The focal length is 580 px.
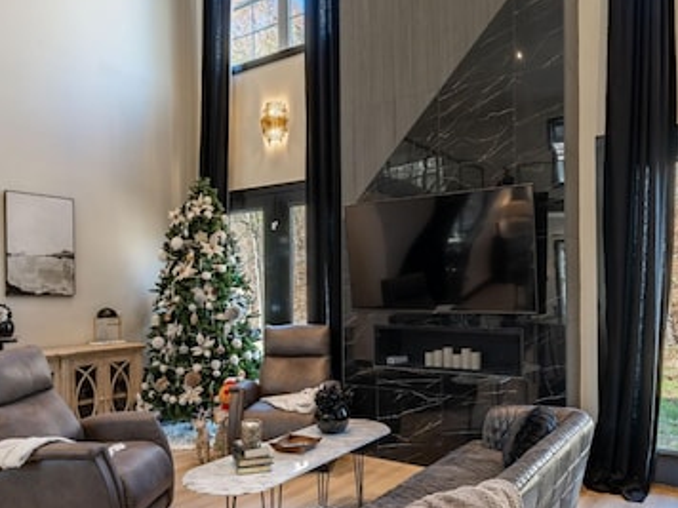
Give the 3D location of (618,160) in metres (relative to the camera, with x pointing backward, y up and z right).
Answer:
(-4.04, 0.64, 1.94)

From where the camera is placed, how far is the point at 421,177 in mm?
4879

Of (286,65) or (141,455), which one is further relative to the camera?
(286,65)

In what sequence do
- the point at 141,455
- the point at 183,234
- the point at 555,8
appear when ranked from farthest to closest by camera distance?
the point at 183,234 > the point at 555,8 > the point at 141,455

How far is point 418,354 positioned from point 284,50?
3.50 meters

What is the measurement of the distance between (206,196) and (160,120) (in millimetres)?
1239

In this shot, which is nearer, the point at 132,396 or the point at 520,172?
the point at 520,172

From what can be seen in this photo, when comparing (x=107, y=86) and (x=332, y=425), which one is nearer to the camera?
(x=332, y=425)

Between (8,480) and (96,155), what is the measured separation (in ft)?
12.8

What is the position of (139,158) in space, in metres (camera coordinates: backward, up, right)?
(-6.44, 1.02, -2.15)

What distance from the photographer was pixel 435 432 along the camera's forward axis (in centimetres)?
460

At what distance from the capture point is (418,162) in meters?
4.91

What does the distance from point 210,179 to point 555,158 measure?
147 inches

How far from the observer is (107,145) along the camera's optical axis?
6.12m

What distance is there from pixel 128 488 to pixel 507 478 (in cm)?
196

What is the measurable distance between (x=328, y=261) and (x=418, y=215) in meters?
1.15

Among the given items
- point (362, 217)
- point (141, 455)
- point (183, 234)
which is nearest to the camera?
point (141, 455)

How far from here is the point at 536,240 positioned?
420 cm

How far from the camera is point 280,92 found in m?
6.31

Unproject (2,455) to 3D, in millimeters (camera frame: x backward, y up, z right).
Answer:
(-2794, -984, -1630)

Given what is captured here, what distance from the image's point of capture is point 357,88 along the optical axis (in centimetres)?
534

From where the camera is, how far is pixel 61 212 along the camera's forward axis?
565cm

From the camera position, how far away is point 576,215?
428 cm
